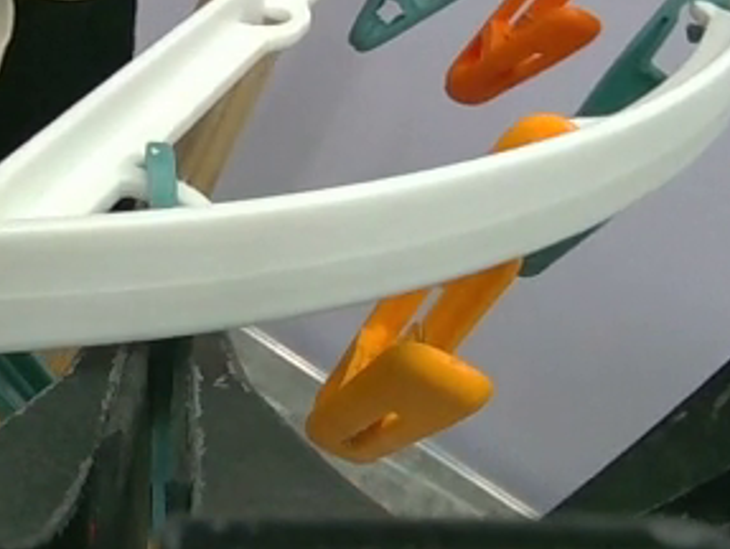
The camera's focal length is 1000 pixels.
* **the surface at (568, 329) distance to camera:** 875 millimetres
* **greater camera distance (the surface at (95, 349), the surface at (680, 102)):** the surface at (680, 102)
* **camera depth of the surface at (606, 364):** 878 millimetres
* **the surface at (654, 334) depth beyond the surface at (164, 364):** 739 millimetres
